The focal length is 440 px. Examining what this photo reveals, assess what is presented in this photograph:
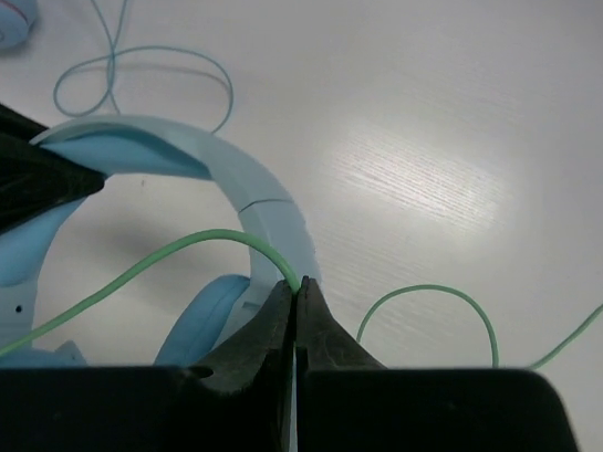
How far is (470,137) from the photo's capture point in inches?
16.27

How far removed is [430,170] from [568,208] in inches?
5.47

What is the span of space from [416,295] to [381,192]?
3.99 inches

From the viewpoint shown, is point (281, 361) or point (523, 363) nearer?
point (281, 361)

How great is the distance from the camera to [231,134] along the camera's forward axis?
40.9 centimetres

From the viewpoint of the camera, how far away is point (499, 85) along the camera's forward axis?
41.7 cm

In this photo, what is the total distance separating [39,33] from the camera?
1.346 feet

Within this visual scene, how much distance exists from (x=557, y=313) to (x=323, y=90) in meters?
0.306

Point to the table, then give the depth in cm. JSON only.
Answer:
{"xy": [434, 293], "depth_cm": 40.3}

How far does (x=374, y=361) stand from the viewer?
0.258ft

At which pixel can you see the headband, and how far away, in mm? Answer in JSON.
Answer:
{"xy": [257, 196], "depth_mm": 167}

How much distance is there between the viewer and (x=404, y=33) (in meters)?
0.419

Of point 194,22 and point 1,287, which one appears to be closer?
point 1,287

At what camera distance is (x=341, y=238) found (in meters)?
0.405

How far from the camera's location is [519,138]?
41.4cm

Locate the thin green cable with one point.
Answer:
(156, 256)

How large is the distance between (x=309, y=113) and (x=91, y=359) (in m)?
0.300

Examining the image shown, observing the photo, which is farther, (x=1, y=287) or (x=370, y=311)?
(x=370, y=311)

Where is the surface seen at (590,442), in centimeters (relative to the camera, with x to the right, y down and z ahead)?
(27.2, 20.5, 39.7)

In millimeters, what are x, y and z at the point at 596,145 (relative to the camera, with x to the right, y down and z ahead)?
(289, -79, 416)
